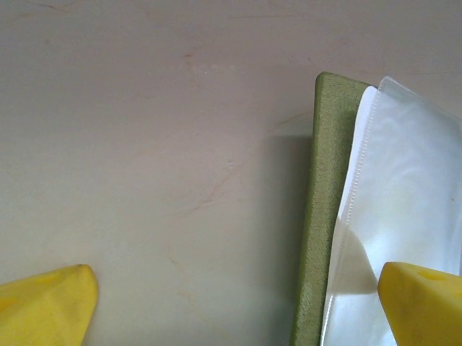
Along the tool axis, the card holder at x=316, y=216 sits beyond the tool tip by 0.6 inches.
With respect to the gripper tips, the lateral displacement of the card holder at x=316, y=216 is 1.1 inches to the right.
Judging by the wrist camera, the tool tip reaches alignment with the card holder at x=316, y=216 by moving up.
